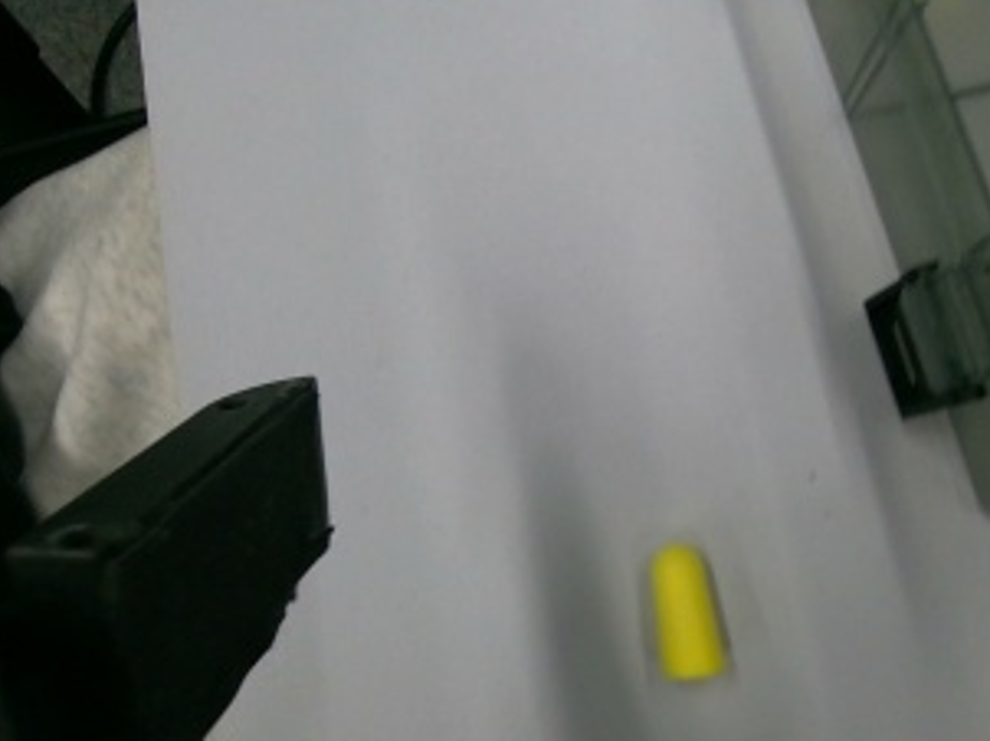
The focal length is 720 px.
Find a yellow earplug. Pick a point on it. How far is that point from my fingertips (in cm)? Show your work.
Where the fingertips would meet: at (651, 389), depth ≈ 11.2 cm
Yellow earplug: at (686, 611), depth ≈ 13.8 cm
Ahead = object depth - fingertip depth = 13.8 - 11.2 = 2.6 cm
Right of the fingertips ≈ 0.9 cm
Down from the fingertips ≈ 4.5 cm
Distance = √(ahead² + right² + down²) = √(2.6² + 0.9² + 4.5²) = 5.3 cm
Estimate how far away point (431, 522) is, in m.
0.152
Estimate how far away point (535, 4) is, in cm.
17.6
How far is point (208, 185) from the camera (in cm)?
16.8
